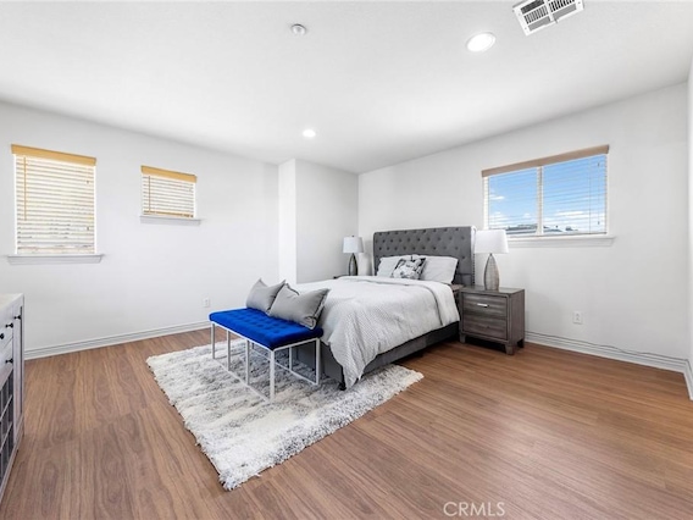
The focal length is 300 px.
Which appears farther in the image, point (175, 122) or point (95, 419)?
point (175, 122)

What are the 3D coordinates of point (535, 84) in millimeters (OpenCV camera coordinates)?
(1615, -1495, 2550)

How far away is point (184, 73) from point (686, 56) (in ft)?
12.5

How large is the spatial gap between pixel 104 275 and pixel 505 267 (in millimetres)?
4643

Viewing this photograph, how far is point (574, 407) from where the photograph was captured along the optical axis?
2.04 metres

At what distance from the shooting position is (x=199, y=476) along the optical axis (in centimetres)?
149

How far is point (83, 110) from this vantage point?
10.2 ft

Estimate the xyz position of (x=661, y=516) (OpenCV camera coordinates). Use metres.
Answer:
(1.28, 1.04, 1.19)

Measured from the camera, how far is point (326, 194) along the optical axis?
5029 mm

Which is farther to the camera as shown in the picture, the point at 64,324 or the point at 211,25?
the point at 64,324

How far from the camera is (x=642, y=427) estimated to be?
5.85 feet

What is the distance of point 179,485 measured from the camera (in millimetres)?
1437

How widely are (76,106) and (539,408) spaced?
188 inches

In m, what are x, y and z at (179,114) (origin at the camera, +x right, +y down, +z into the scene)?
(-1.70, -1.50, 3.17)

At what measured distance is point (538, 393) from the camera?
2247 mm

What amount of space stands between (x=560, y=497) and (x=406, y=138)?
3575mm

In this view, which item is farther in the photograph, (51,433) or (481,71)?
(481,71)

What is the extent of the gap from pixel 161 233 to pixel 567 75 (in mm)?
4510

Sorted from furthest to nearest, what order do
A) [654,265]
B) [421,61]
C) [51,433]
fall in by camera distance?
1. [654,265]
2. [421,61]
3. [51,433]

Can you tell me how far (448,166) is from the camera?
4.17 metres

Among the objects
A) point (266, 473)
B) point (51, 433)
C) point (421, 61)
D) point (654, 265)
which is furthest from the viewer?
point (654, 265)

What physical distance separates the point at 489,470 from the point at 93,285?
406 centimetres

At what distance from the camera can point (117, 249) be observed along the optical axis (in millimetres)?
3570
